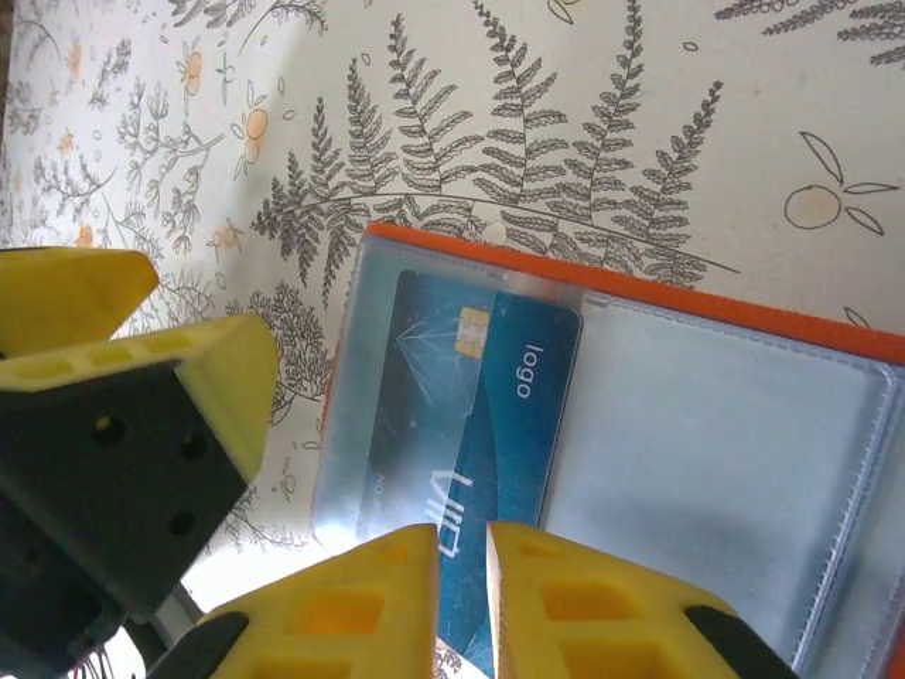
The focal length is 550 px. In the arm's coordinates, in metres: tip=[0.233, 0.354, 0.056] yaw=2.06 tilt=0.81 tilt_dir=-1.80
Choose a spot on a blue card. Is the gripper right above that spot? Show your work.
Blue card: at (478, 360)
Where the gripper would land: (554, 510)
Error right in the image ≈ -0.018 m
Error up in the image ≈ 0.032 m
Image right, in the arm's axes = (cos(yaw), sin(yaw)) = (cos(2.06), sin(2.06)) = (-0.470, 0.883)
Image up, in the arm's axes = (-sin(yaw), cos(yaw)) = (-0.883, -0.470)
Move = error right * image right + error up * image up = -0.018 * (-0.470, 0.883) + 0.032 * (-0.883, -0.470) = (-0.020, -0.031) m
Target = tip + move = (0.233, 0.354) + (-0.020, -0.031) = (0.213, 0.323) m
Length of the move = sqrt((-0.020)^2 + (-0.031)^2) = 0.037 m
Lined up (within 0.02 m)? 0.037 >= 0.02, so no
